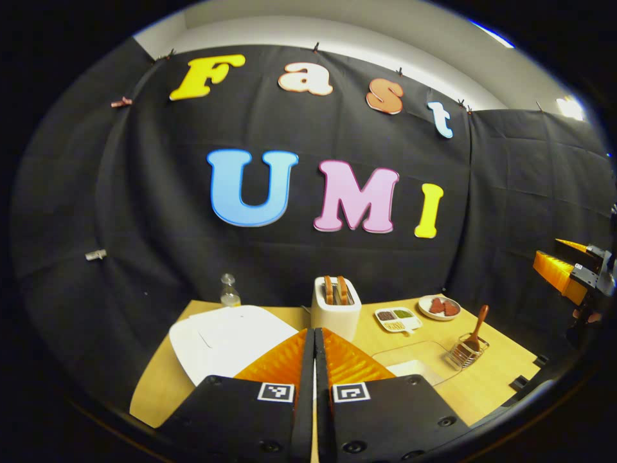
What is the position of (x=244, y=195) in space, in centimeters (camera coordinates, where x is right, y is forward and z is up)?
(-22.7, 69.6, 14.7)

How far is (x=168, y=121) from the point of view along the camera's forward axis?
1.805ft

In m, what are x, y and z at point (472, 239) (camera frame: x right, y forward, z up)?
(0.917, 0.886, -0.046)

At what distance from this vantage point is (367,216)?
80.6 centimetres

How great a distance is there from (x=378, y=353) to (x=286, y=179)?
0.720 meters

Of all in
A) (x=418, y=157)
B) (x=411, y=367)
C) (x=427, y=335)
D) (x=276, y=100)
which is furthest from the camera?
(x=418, y=157)

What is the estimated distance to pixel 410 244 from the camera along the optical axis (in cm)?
87.8

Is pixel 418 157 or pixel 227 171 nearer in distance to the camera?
pixel 227 171

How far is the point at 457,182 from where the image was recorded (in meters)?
0.887

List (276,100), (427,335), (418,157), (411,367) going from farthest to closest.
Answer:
(418,157) → (276,100) → (427,335) → (411,367)

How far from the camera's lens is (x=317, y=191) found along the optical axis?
0.750 meters

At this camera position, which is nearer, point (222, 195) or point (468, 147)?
point (222, 195)

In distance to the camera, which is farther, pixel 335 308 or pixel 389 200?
pixel 389 200

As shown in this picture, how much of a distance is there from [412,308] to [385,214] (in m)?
0.486

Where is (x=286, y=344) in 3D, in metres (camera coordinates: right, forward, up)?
(-0.014, 0.114, -0.083)

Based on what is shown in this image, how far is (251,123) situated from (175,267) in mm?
686

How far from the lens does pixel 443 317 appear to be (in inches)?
24.89

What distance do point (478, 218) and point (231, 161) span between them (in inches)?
49.47

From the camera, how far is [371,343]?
0.530 meters

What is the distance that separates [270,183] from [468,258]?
3.669 ft

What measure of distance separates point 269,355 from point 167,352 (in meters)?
0.545

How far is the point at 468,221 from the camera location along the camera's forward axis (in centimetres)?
89.8

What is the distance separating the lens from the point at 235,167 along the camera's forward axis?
66.7cm
